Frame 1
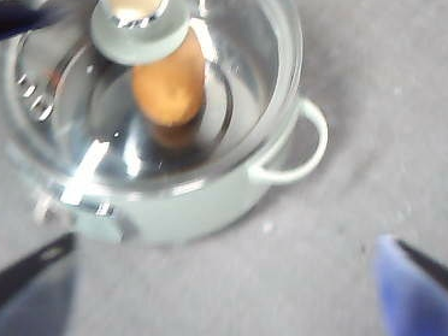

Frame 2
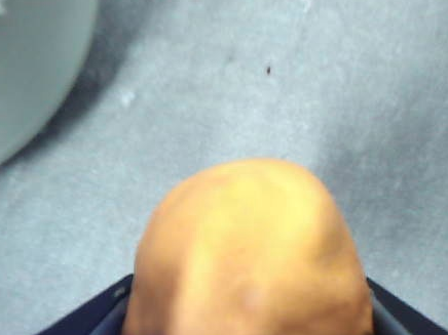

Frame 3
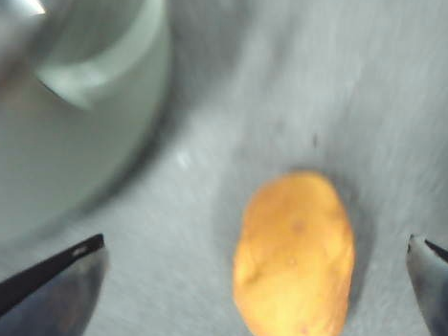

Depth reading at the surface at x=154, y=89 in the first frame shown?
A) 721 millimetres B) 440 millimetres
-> B) 440 millimetres
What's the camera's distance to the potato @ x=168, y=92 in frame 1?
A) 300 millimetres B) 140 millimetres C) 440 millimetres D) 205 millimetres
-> C) 440 millimetres
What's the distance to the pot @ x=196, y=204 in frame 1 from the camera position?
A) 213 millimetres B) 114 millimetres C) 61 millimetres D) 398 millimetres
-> D) 398 millimetres
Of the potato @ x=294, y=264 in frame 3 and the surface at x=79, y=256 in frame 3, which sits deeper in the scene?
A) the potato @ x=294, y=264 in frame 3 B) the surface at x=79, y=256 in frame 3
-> A) the potato @ x=294, y=264 in frame 3
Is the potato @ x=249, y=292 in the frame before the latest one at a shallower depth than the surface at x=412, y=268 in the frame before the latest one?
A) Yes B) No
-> A) Yes
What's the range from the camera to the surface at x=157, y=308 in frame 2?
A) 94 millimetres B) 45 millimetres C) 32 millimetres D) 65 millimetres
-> A) 94 millimetres
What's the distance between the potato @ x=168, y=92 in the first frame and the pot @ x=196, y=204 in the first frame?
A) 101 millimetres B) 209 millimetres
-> A) 101 millimetres
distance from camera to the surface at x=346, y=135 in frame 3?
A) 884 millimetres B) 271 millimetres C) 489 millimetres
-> B) 271 millimetres
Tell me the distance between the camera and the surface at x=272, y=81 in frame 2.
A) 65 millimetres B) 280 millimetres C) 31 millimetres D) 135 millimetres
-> B) 280 millimetres
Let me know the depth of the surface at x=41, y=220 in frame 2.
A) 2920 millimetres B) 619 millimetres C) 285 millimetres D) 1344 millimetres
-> C) 285 millimetres
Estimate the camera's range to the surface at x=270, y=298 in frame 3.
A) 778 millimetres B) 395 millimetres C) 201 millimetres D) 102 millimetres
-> C) 201 millimetres
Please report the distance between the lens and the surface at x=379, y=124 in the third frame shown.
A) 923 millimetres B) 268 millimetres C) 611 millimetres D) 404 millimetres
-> B) 268 millimetres
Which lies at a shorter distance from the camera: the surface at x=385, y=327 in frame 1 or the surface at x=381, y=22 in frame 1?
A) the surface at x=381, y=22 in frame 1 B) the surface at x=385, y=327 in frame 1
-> B) the surface at x=385, y=327 in frame 1
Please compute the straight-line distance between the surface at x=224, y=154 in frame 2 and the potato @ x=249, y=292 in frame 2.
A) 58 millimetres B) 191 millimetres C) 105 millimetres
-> B) 191 millimetres
